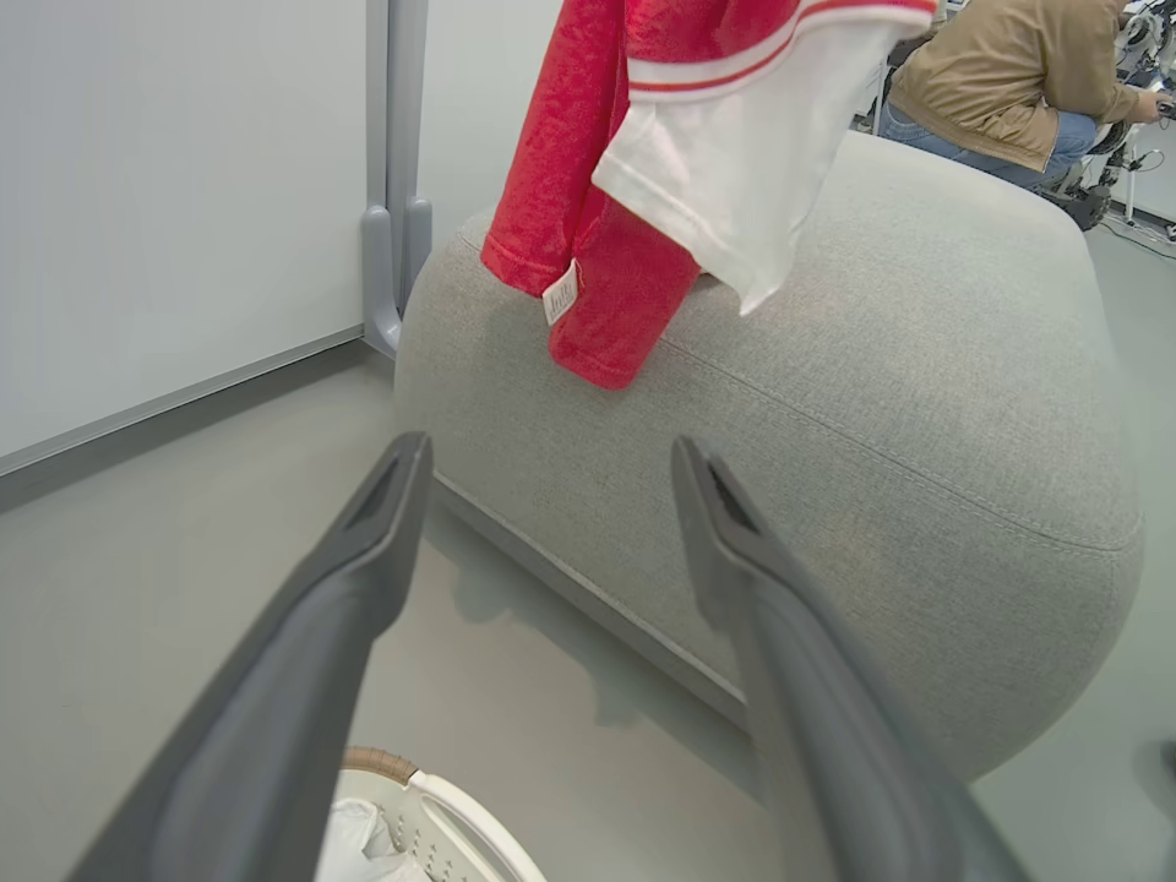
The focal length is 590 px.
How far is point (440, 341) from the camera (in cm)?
48.5
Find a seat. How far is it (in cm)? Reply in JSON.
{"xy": [853, 406], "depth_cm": 35.8}
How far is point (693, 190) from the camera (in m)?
0.273
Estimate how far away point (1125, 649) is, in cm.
67.3
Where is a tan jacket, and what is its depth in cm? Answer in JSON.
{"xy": [997, 61], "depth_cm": 178.9}
